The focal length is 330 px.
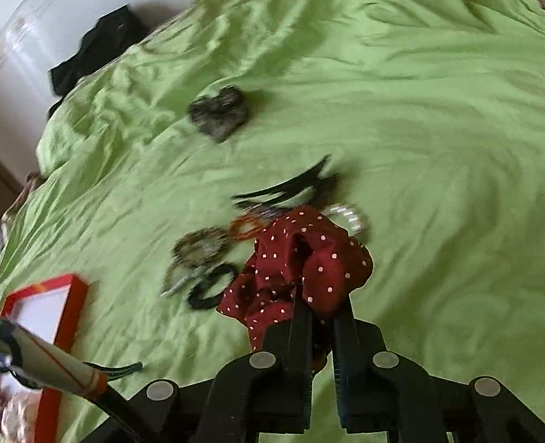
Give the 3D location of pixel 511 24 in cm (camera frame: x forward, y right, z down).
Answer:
(29.9, 31.8, -27.1)

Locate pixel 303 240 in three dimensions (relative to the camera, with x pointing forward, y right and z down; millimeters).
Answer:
(126, 12, 7)

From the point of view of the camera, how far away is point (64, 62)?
743 millimetres

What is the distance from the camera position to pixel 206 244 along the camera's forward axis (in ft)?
1.172

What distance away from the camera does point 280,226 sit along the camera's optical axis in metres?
0.137

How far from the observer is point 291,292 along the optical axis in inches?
4.78

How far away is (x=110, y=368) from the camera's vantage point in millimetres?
305

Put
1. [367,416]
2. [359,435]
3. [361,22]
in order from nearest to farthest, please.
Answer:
[367,416] → [359,435] → [361,22]

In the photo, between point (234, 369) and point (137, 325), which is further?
point (137, 325)

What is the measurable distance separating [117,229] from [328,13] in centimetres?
48.3

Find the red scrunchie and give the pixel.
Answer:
(302, 262)

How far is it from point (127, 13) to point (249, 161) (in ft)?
2.106

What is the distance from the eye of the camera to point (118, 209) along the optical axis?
20.16 inches

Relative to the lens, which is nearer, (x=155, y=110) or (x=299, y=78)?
(x=299, y=78)

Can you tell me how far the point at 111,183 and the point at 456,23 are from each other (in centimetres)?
66.5

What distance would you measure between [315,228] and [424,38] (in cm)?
36.7

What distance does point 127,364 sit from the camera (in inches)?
11.81

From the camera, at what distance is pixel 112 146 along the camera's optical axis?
642 mm
